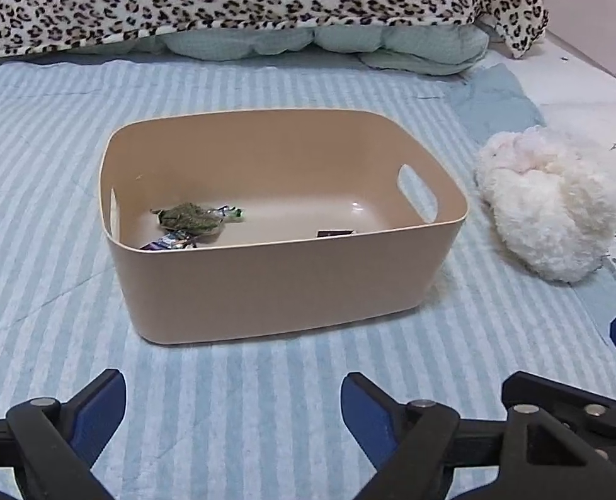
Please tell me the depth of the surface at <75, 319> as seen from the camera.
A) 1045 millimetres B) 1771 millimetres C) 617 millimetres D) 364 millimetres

D) 364 millimetres

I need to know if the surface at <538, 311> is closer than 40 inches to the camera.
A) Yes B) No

A) Yes

